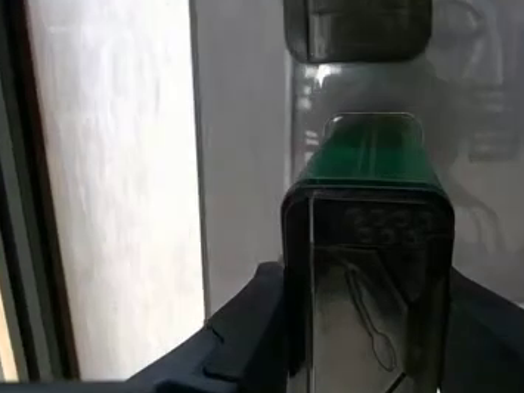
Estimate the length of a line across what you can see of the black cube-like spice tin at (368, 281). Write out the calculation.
Actual size ≈ 2.8 cm
Opposite edges: (285, 281), (449, 281)
Apparent size = 449 − 285 = 164 px
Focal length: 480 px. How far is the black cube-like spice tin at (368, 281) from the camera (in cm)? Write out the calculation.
Distance from the camera = focal length × actual size ÷ apparent size = 480 × 2.8 ÷ 164 = 8.2 cm
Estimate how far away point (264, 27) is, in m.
0.169
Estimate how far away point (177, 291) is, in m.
0.211
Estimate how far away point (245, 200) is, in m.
0.189
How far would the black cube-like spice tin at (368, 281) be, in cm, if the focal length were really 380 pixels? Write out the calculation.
Distance from the camera = focal length × actual size ÷ apparent size = 380 × 2.8 ÷ 164 = 6.5 cm
